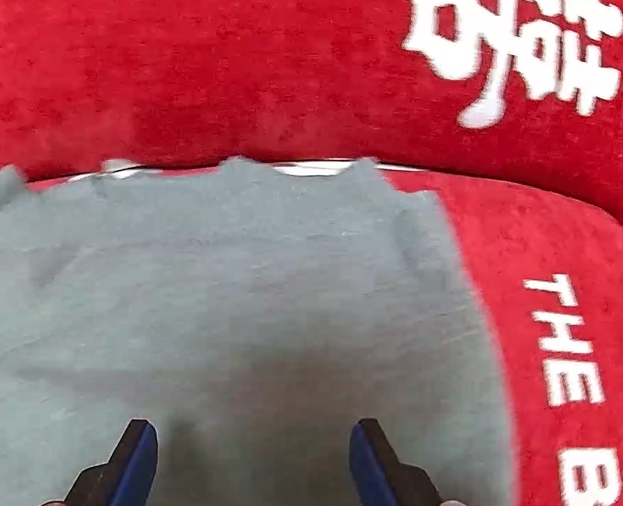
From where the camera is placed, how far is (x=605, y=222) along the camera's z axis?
0.33 m

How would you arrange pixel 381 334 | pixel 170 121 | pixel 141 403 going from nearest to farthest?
pixel 141 403 < pixel 381 334 < pixel 170 121

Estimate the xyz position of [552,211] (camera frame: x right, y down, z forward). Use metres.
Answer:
(0.201, -0.041, 0.317)

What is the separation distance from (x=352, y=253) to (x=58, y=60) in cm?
27.8

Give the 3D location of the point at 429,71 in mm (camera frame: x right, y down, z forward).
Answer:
(87, -132, 283)

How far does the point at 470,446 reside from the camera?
128mm

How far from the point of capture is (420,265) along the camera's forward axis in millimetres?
216

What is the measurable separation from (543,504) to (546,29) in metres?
0.31

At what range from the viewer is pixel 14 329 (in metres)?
0.18

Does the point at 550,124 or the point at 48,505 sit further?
the point at 550,124

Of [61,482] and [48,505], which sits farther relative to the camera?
[61,482]

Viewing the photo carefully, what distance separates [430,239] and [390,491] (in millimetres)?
172

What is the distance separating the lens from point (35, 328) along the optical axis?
18.4cm

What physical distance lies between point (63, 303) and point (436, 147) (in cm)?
28.7

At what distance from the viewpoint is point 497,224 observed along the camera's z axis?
0.29m

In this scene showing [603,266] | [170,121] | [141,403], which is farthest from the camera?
[170,121]

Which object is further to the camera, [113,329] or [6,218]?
[6,218]

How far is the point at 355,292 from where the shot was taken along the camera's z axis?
0.664ft

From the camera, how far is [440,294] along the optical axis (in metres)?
0.19

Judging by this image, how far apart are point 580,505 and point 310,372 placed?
13.3 cm

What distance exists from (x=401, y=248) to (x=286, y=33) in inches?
6.71

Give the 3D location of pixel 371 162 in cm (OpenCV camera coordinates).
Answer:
(4.1, -6.2, 28.7)

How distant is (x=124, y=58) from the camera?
0.928 ft
